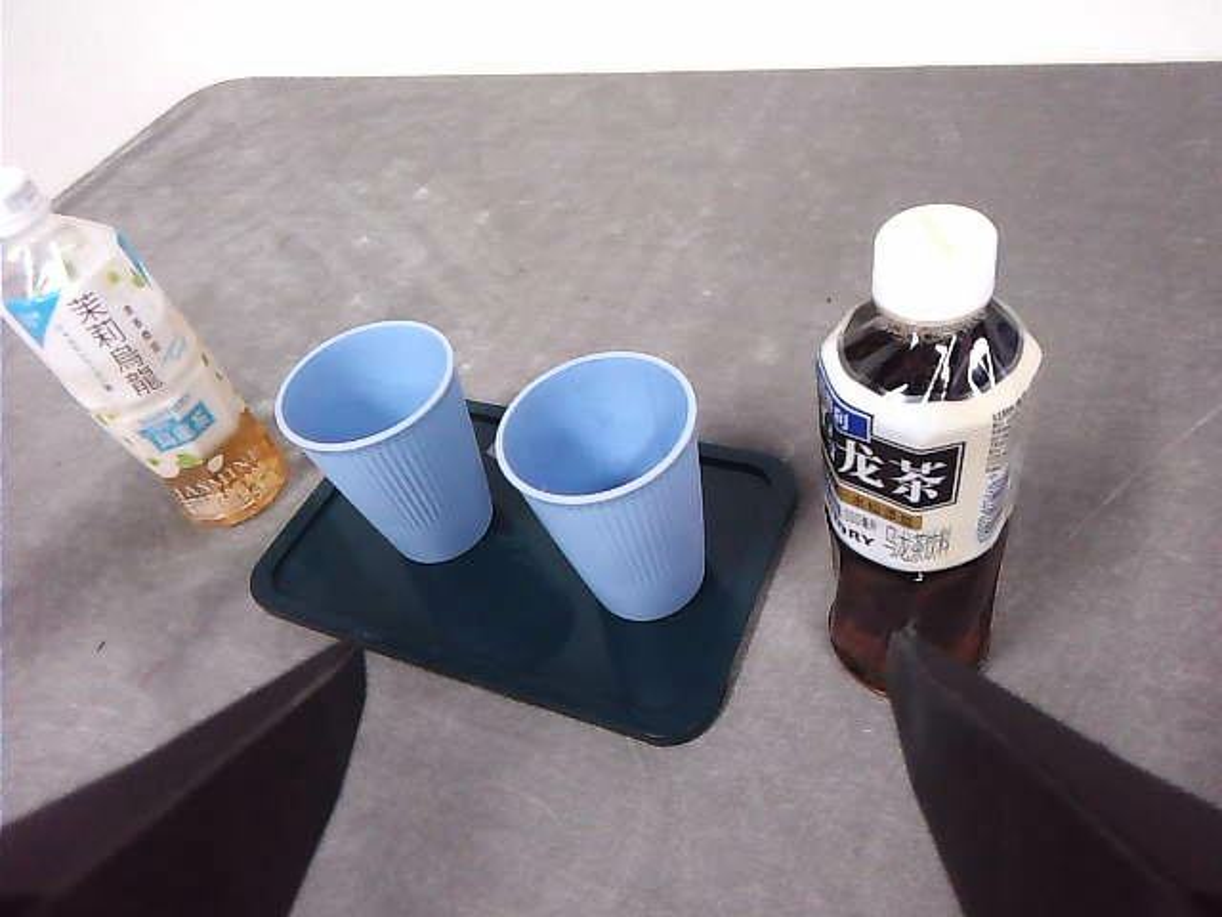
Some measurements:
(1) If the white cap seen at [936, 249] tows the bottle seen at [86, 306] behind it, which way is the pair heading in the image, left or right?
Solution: right
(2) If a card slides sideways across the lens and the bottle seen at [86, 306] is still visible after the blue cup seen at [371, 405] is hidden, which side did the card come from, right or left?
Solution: right
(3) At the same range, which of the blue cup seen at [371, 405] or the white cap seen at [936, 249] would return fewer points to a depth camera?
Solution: the white cap
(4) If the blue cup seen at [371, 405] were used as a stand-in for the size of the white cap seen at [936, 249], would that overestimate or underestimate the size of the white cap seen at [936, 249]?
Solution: overestimate
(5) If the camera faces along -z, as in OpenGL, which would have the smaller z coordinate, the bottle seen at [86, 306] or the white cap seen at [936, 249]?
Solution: the bottle
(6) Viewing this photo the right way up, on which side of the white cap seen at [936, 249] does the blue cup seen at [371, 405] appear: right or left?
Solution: left
